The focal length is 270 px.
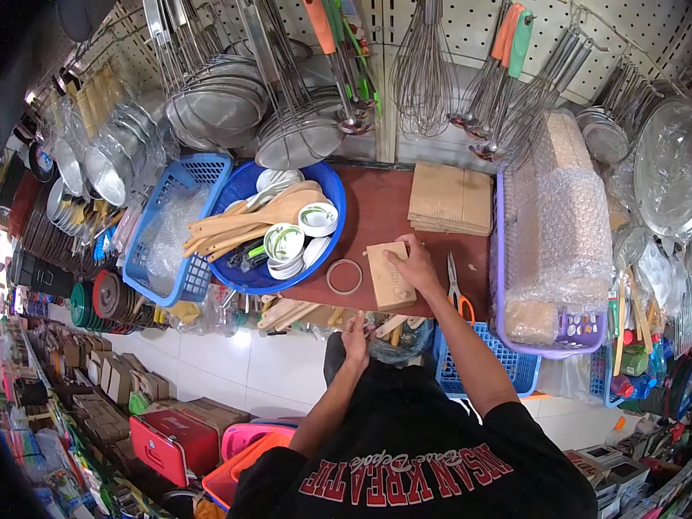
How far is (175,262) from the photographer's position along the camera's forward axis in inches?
25.43

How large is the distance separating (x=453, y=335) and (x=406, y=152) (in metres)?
0.524

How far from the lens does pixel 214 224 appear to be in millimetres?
519

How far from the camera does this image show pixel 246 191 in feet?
2.139

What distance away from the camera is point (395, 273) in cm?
54.0

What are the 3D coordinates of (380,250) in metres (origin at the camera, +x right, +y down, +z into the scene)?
(0.073, -0.019, 0.562)

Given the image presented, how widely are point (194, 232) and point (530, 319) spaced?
73.1 centimetres

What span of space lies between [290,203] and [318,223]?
80 mm

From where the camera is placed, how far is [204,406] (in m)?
1.266

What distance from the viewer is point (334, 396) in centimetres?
47.5

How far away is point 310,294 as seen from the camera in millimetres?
649

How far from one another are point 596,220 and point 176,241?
94.7cm

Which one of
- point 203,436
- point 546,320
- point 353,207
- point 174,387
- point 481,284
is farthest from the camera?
point 174,387

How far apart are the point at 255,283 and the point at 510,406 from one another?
1.567 m

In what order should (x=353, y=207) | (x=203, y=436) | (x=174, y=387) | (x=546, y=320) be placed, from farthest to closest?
(x=174, y=387) > (x=203, y=436) > (x=353, y=207) > (x=546, y=320)

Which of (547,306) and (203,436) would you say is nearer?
(547,306)

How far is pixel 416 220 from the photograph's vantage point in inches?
24.90

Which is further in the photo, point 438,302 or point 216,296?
point 216,296

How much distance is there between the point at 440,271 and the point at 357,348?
26.5 centimetres

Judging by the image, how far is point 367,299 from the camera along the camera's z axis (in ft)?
2.056

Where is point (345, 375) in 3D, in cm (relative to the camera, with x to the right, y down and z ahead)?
(-0.5, 23.7, 50.9)

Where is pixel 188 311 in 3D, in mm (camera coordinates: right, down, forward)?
(-681, 217, 982)

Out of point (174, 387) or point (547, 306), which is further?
point (174, 387)
